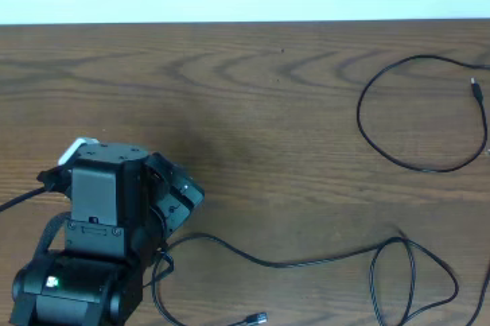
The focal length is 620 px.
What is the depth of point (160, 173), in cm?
63.6
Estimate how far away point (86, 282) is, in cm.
46.2
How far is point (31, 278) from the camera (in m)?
0.46
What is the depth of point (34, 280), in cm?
46.3
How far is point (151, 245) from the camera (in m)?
0.57
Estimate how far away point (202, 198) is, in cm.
64.0
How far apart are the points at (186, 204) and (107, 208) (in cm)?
14.2
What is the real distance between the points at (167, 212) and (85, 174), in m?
0.15
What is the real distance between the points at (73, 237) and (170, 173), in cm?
15.2
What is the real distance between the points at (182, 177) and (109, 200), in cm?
15.1
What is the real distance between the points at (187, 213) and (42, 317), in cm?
20.7
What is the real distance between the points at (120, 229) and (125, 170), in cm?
4.8
